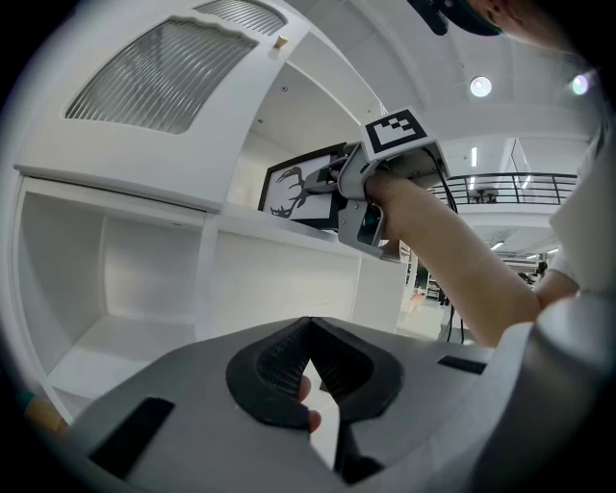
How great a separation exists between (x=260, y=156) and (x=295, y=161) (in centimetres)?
19.3

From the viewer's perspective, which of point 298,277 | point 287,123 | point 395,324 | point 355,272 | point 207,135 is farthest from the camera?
point 355,272

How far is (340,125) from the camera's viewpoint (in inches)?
12.44

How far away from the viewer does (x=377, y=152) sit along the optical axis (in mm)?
112

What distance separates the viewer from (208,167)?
113 millimetres

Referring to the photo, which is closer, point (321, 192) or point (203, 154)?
point (203, 154)

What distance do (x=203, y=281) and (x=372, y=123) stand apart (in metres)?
0.243

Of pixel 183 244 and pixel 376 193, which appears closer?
pixel 376 193

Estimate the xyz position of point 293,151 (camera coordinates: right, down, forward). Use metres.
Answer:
(-0.054, -0.327, 0.452)

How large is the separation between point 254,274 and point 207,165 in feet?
1.106

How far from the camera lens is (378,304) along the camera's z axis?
62.8cm

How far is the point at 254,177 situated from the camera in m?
0.389

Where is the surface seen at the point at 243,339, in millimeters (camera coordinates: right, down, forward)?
(-37, 54, 71)

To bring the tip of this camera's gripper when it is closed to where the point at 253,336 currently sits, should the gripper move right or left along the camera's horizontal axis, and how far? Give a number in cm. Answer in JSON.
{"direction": "left", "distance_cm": 4.1}

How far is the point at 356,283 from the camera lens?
0.727m

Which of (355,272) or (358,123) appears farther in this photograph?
(355,272)

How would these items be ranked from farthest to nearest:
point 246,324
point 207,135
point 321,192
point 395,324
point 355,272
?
point 355,272
point 395,324
point 246,324
point 321,192
point 207,135

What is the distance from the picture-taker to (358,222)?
0.143m

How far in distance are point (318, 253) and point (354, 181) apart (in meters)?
0.434

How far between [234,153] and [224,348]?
16.8cm

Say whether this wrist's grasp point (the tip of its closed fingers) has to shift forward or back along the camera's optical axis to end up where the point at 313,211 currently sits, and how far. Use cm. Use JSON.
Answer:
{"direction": "forward", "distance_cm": 11.6}

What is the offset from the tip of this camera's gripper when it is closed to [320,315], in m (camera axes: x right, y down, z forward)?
(0.044, 0.240, 0.465)

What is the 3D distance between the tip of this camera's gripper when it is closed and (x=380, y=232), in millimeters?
98

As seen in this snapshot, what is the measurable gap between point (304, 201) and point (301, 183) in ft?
0.141

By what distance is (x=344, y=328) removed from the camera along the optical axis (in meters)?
0.087

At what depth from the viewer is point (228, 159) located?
0.409 ft

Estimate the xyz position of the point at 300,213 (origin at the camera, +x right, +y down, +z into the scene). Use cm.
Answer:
(-1.3, -5.5, 24.3)
